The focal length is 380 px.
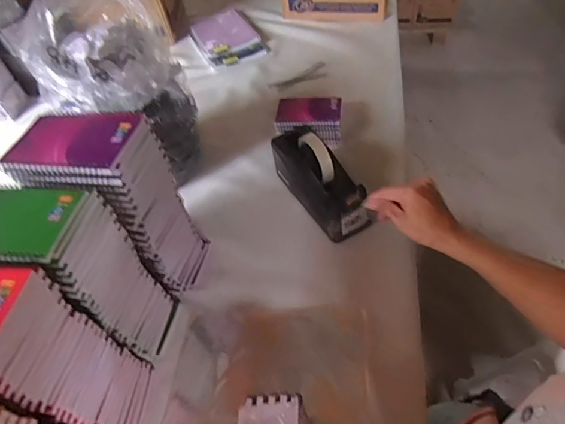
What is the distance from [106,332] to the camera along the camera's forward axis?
457 millimetres

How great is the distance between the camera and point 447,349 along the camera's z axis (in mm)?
1219

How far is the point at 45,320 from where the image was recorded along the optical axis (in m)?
0.36

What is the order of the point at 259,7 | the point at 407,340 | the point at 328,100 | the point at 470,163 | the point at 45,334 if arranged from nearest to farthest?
the point at 45,334, the point at 407,340, the point at 328,100, the point at 259,7, the point at 470,163

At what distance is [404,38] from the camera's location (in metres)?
2.19

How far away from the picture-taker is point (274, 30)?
108.2cm

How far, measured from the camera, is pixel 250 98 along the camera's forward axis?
0.91 meters

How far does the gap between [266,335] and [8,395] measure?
28.9cm

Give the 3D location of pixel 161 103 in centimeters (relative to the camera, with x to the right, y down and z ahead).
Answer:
(-19.2, -17.4, 64.1)

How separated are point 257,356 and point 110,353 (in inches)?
7.05

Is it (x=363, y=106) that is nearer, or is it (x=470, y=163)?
(x=363, y=106)

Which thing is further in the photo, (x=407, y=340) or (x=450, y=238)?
(x=407, y=340)

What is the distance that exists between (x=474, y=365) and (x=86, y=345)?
118.3 cm

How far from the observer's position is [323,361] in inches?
20.01

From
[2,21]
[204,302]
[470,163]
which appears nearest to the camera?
[204,302]

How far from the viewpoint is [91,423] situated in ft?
1.39

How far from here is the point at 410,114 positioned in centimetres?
187.9

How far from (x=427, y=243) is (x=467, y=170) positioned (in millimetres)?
1386

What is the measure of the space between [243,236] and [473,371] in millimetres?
952

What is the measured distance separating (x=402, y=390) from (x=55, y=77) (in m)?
0.59

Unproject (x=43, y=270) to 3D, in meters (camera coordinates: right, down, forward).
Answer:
(-0.204, 0.051, 0.352)

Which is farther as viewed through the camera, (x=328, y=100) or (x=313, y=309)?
(x=328, y=100)

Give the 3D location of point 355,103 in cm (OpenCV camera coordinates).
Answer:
(15.7, -23.2, 81.0)
